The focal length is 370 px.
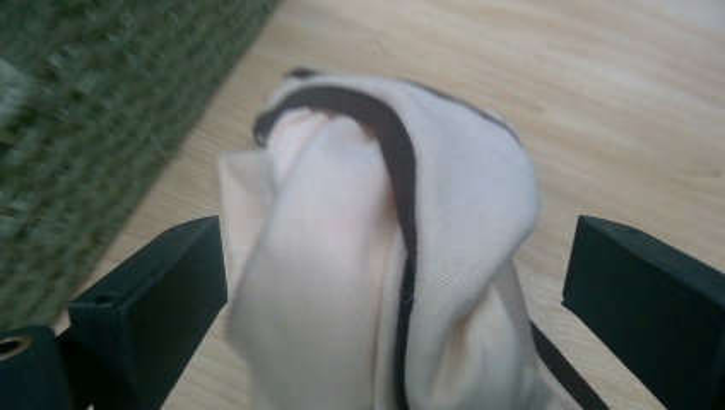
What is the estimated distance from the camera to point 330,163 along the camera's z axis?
9.8 cm

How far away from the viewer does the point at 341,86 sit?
5.18 inches

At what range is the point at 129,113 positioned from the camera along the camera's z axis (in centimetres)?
14.8

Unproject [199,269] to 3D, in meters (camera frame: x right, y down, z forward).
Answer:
(-0.035, 0.014, 0.080)

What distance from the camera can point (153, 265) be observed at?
0.069m

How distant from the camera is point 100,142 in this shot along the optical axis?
5.58 inches

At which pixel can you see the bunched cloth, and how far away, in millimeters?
(342,238), 86 millimeters

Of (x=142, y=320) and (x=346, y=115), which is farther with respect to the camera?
(x=346, y=115)

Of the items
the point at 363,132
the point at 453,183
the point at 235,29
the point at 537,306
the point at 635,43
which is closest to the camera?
the point at 453,183

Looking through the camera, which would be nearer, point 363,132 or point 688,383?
point 688,383

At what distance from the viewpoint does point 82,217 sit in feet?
0.485

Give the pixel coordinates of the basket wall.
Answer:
[94, 128]

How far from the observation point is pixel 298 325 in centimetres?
8.2

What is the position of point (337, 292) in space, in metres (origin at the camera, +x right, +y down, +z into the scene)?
(-0.005, 0.020, 0.082)

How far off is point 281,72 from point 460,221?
6.38 inches

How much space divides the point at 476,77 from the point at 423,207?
0.159 metres

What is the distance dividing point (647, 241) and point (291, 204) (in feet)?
0.256

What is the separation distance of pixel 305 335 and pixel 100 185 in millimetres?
122

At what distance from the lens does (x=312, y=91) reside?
141 millimetres
